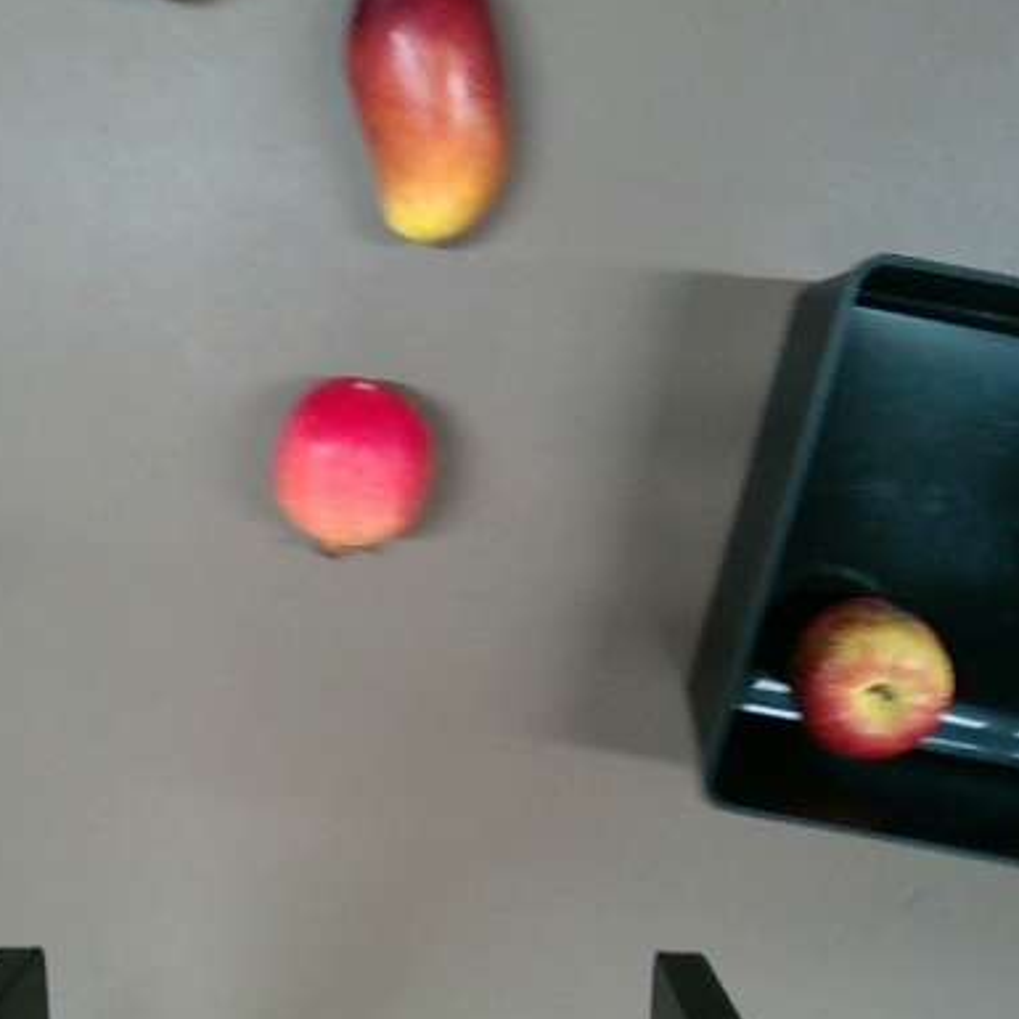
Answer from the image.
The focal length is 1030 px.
**The apple at pixel <872, 670> — how wide is it in reality?**
7.3 centimeters.

